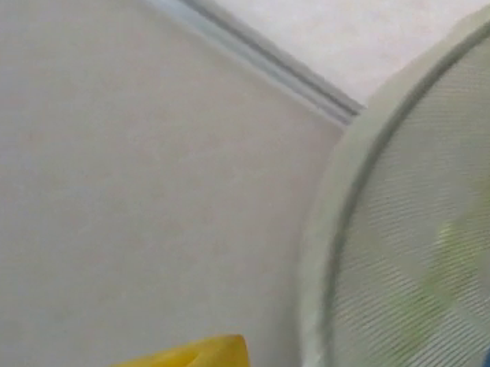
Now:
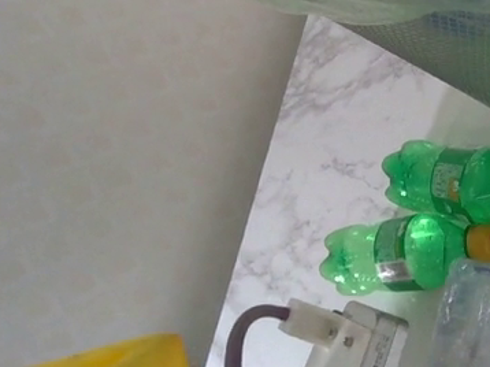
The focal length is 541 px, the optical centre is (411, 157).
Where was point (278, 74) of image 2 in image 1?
hidden
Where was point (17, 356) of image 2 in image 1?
out of view
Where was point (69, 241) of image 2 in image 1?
out of view
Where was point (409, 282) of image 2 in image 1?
out of view
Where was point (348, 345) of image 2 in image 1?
out of view
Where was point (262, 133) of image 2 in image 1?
hidden
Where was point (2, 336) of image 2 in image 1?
out of view
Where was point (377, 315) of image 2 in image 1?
out of view
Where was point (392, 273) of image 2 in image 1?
out of view
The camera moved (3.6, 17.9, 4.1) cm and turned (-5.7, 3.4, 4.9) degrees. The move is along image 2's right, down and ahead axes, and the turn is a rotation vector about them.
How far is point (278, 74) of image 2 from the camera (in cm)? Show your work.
Match in image 1: hidden, so can't triangulate
Depth by eye ≈ 85.0 cm
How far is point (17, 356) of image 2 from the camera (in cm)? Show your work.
Match in image 1: out of view, so can't triangulate
Depth by eye ≈ 58.3 cm
